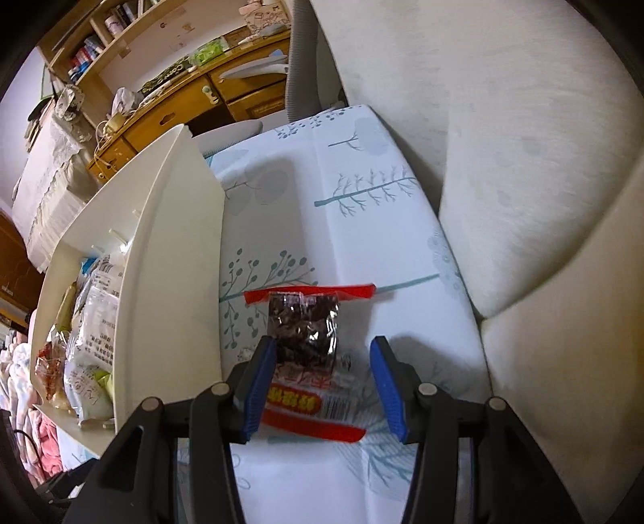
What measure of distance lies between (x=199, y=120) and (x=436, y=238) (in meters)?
1.072

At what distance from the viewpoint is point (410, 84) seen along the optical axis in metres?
0.160

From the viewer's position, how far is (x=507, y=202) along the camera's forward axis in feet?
0.232

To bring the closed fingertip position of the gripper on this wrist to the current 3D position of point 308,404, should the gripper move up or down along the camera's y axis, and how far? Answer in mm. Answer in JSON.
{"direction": "down", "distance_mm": 26}

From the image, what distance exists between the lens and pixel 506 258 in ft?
0.275

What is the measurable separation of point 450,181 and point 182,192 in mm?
172

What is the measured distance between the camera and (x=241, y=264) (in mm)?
184

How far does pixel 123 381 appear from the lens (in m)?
0.067

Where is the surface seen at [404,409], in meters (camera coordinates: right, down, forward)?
(0.027, 0.043, 0.070)

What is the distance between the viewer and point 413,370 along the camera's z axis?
92 millimetres

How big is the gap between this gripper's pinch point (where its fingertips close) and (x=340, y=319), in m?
0.021

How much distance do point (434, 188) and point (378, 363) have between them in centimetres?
23.2

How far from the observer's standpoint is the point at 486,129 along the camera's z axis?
0.212 ft

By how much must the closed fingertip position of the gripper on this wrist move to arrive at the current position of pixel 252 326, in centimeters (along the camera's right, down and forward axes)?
(-4.8, -0.3, 3.0)

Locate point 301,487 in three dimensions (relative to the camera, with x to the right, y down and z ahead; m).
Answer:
(-0.013, 0.125, 0.106)

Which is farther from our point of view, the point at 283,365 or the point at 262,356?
the point at 283,365

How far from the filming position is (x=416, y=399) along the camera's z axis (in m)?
0.073

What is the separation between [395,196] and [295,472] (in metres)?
0.198

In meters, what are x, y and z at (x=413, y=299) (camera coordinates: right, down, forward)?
(0.053, 0.013, 0.139)

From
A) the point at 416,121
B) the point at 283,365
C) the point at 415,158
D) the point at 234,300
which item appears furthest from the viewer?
the point at 415,158

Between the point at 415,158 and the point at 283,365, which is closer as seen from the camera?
the point at 283,365

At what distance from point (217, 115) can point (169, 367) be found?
3.435ft

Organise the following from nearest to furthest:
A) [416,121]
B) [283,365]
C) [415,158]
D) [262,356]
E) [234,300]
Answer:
1. [262,356]
2. [283,365]
3. [234,300]
4. [416,121]
5. [415,158]

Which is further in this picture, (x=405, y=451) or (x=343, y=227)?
(x=343, y=227)

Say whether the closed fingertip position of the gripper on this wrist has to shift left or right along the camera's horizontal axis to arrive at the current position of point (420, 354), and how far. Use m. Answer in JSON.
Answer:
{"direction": "right", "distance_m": 0.053}

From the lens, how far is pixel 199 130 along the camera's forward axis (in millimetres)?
857

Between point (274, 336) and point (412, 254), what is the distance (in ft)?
0.321
